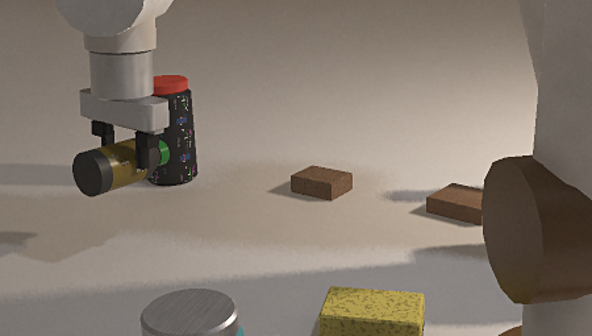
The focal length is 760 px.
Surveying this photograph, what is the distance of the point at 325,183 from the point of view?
1.000m

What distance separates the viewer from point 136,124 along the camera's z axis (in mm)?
805

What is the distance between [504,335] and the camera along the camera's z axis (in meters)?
0.616

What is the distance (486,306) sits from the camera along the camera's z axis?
73.1 centimetres

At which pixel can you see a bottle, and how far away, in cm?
(113,166), 81.5 cm

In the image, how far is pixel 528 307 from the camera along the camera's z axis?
0.554 meters

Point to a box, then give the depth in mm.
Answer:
[457,203], 922 mm

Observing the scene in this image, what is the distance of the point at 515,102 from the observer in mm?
1457

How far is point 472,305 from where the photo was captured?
0.734 metres

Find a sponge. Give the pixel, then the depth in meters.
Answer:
(372, 322), 0.650 meters

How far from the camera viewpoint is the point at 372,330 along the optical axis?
0.652 metres
